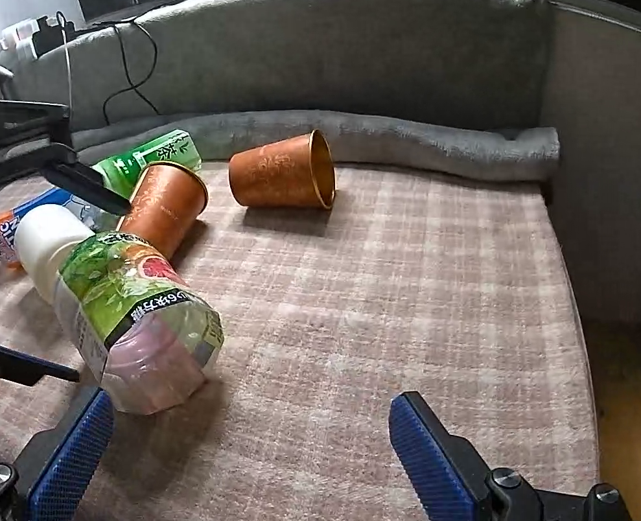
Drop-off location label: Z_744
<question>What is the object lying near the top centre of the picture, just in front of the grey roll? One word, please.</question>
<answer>Cup</answer>
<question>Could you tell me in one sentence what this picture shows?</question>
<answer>Robot grippers reach over a sofa seat with a checked pinkish cover, where some orange-brown cups and plastic bottles are lying on their sides.</answer>
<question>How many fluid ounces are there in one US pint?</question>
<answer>16 US fluid ounces</answer>
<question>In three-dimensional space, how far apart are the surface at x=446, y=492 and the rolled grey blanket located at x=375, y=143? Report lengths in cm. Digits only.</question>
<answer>36.8</answer>
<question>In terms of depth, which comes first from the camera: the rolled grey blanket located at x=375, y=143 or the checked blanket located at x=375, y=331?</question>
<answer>checked blanket</answer>
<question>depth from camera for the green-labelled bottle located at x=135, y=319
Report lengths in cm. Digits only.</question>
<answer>17.8</answer>
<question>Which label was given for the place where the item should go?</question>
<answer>The label given for the drop-off location is Z_744.</answer>
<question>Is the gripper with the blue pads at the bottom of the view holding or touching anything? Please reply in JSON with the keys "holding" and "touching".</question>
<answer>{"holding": null, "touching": null}</answer>
